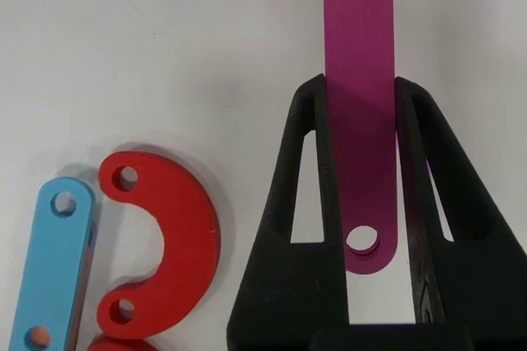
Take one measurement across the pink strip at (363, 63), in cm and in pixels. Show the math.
Physical size ≈ 1.8 cm
Edge pixels: (324, 65), (393, 63)
Size in pixels = √((393 − 324)² + (65 − 63)²) = 69 px
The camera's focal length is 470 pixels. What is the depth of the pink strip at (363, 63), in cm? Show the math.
Distance = focal length × physical size / size in pixels = 470 × 1.8 / 69 = 12.3 cm
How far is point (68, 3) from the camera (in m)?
0.20
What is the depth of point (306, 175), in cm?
18.9
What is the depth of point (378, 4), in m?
0.12
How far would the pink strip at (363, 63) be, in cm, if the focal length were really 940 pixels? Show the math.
Distance = focal length × physical size / size in pixels = 940 × 1.8 / 69 = 24.5 cm
